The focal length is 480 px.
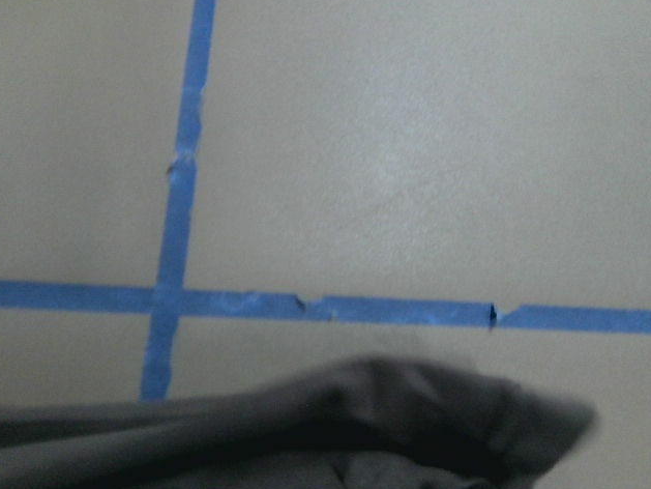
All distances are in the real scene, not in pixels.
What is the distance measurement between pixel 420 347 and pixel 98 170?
14.5cm

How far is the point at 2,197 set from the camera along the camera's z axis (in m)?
0.182

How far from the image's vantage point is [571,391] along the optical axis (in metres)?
0.184

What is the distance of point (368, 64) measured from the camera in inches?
9.03

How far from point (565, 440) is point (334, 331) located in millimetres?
93

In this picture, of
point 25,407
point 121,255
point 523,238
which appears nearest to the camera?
point 25,407

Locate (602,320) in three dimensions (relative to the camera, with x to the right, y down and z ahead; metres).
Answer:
(0.114, 0.031, 0.196)

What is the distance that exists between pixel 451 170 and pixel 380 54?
0.069m

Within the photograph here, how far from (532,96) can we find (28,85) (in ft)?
0.755

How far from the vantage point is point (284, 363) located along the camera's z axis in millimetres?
174

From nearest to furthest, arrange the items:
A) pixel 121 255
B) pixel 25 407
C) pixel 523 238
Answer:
pixel 25 407 → pixel 121 255 → pixel 523 238

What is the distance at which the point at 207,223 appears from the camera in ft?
0.622

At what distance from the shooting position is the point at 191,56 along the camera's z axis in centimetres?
21.7

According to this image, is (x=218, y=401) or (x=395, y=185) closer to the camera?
(x=218, y=401)

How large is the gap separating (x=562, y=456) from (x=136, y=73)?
23.1cm

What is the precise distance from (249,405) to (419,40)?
189mm

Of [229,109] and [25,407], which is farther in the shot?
[229,109]

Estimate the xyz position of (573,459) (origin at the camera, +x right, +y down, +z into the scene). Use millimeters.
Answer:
(91, 79, 175)

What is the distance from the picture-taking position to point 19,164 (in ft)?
0.617

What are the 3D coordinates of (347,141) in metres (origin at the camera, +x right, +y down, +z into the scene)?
(0.010, -0.046, 0.212)

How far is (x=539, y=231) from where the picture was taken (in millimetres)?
208

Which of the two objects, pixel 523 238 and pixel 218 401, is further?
pixel 523 238

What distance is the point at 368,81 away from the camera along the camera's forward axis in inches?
8.89
